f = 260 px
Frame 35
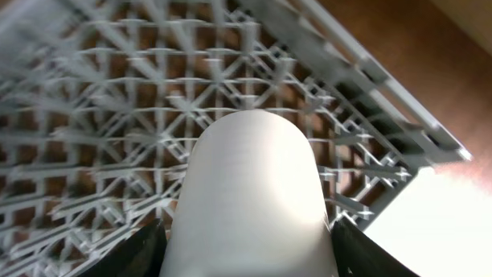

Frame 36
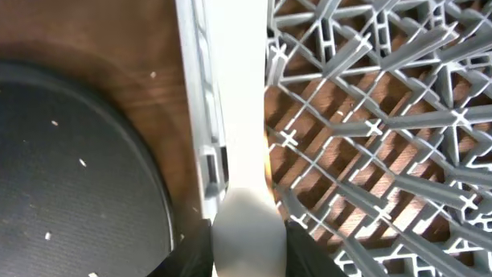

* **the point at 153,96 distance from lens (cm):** 26
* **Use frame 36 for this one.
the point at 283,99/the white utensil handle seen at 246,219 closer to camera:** white utensil handle seen at 246,219
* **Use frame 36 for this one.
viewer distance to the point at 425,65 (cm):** 24
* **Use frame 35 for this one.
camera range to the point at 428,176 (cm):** 34
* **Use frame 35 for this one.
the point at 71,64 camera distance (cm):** 34
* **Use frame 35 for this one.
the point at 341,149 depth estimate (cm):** 34
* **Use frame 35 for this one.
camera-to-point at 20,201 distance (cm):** 33
